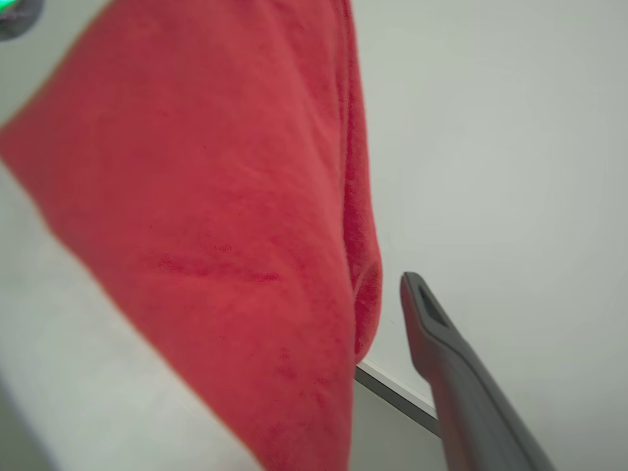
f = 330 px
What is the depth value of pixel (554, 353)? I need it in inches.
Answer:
20.1
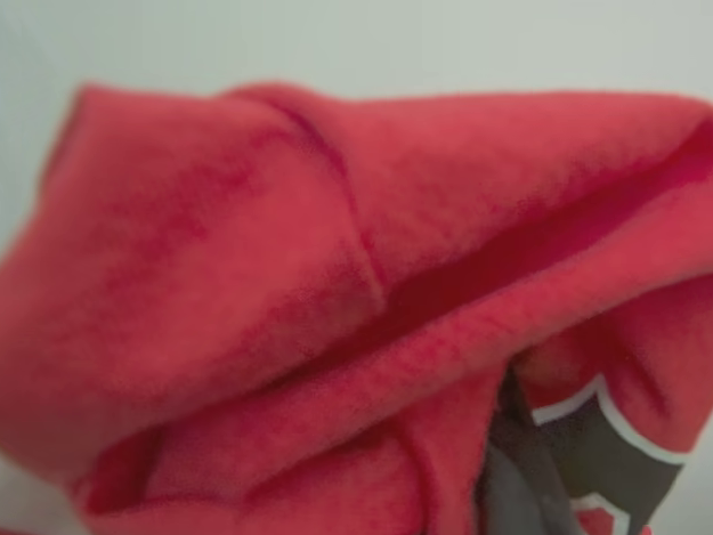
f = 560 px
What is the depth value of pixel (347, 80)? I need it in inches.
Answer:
25.7
